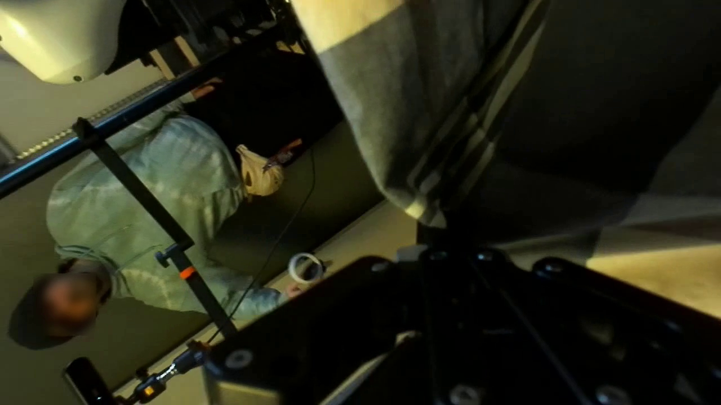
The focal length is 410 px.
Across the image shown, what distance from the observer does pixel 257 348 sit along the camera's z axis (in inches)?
3.56

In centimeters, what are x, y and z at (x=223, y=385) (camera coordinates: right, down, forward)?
(-2.7, 3.5, 8.1)

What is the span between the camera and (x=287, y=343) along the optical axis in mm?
92

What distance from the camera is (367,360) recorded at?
0.400ft

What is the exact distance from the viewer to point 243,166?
144.2 centimetres

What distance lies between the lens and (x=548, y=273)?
0.122m

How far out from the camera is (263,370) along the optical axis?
8.5cm

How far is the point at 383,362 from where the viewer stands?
9.1 centimetres

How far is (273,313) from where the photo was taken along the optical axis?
0.340 ft

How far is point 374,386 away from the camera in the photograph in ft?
0.275

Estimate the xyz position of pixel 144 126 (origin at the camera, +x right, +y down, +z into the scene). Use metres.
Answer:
(-0.717, -0.252, 1.356)
